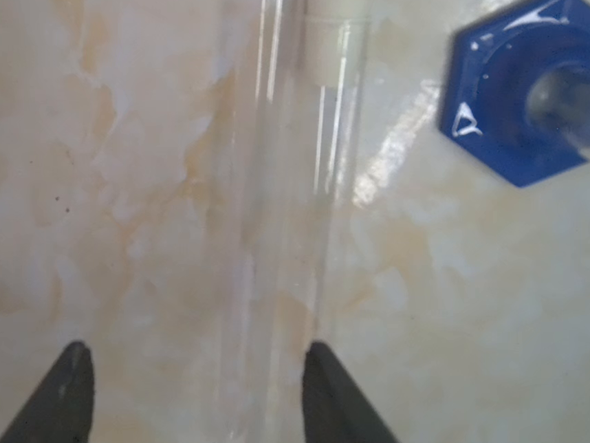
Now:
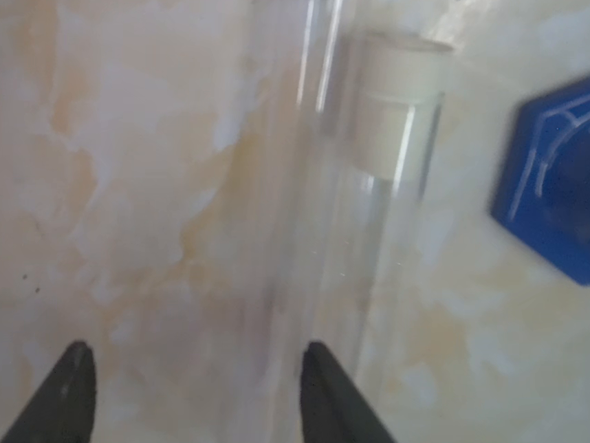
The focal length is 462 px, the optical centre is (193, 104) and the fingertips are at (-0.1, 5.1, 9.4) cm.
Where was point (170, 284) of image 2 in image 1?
[177, 201]
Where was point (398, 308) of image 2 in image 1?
[366, 217]
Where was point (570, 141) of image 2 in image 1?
[494, 58]
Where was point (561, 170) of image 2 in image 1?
[489, 84]
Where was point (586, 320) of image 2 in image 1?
[531, 221]
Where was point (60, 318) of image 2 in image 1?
[87, 234]
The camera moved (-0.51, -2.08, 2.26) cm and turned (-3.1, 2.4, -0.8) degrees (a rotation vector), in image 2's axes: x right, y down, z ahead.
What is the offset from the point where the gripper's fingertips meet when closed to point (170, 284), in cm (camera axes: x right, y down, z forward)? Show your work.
Match in image 1: (177, 201)
Lens distortion: small
With the camera's turn undone = (177, 201) rotated by (3.1, -2.4, 0.8) degrees = (157, 175)
Disparity in y = 175 − 284 = -109 px
Pixels from centre = 175 − 104 = 71 px
Depth = (focal length × move down − pixels from centre × move ahead) / disparity = (462 × (-2.08) − 71 × 2.26) / (-109) = (-960.96 − 160.46) / (-109) = -1121.42 / (-109) = 10.3 cm
Right of the camera ≈ -0.5 cm
Down from the camera ≈ 3.8 cm
From the fingertips = (right, down, depth) − fingertips = (-0.5, 3.8, 10.3) − (-0.1, 5.1, 9.4) = (-0.4, -1.3, 0.9) cm
Between the fingers? maybe
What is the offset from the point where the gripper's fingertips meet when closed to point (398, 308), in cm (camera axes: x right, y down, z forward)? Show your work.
Match in image 1: (366, 217)
Lens distortion: small
With the camera's turn undone = (366, 217) rotated by (3.1, -2.4, 0.8) degrees = (341, 192)
Disparity in y = 192 − 308 = -116 px
Pixels from centre = 192 − 104 = 88 px
Depth = (focal length × move down − pixels from centre × move ahead) / disparity = (462 × (-2.08) − 88 × 2.26) / (-116) = (-960.96 − 198.88) / (-116) = -1159.84 / (-116) = 10.0 cm
Right of the camera ≈ 4.5 cm
Down from the camera ≈ 4.1 cm
From the fingertips = (right, down, depth) − fingertips = (4.5, 4.1, 10.0) − (-0.1, 5.1, 9.4) = (4.6, -1.0, 0.6) cm
Between the fingers? maybe
